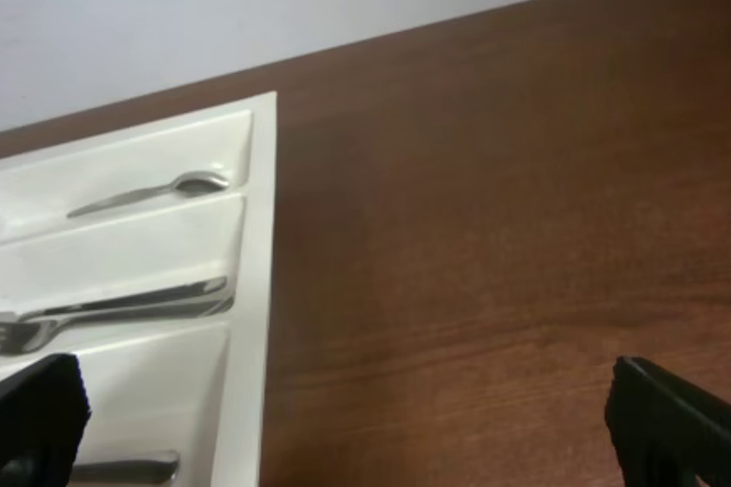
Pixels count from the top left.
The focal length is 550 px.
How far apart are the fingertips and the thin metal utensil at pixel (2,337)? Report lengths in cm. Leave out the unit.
33.8
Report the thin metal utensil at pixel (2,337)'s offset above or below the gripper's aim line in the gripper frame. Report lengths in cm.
down 16.3
